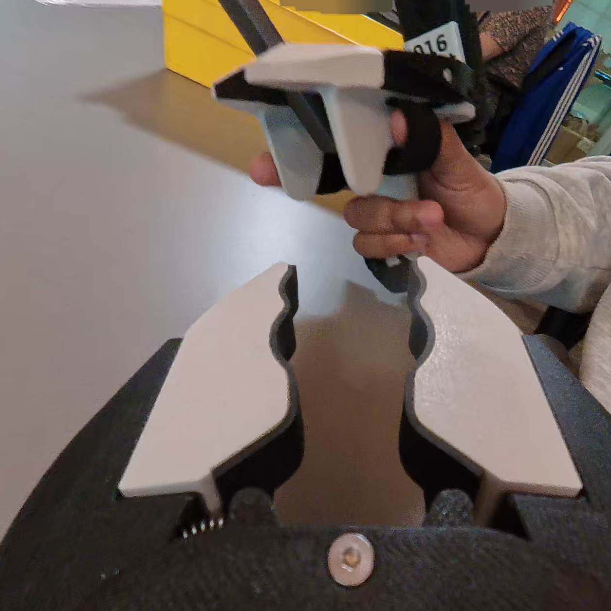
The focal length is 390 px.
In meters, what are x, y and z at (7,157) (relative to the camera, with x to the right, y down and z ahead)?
(-0.175, -0.090, 0.260)

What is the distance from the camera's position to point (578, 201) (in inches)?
10.49

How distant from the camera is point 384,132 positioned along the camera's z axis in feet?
0.582

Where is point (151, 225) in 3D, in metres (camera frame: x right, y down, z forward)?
(-0.092, -0.051, 0.256)

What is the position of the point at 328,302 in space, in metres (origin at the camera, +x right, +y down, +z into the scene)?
(0.018, -0.003, 0.255)

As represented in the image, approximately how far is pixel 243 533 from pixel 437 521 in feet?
0.090

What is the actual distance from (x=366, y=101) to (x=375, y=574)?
17.2 cm

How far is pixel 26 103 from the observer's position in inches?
12.03

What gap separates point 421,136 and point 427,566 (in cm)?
17.2

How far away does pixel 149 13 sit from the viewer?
53.1 centimetres

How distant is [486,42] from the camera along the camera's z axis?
5.080 ft

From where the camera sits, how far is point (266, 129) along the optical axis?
0.635 feet

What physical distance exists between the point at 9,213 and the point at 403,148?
20.9cm

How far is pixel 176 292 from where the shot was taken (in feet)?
0.735

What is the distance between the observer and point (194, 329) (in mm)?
100

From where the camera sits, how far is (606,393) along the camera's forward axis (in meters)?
0.228
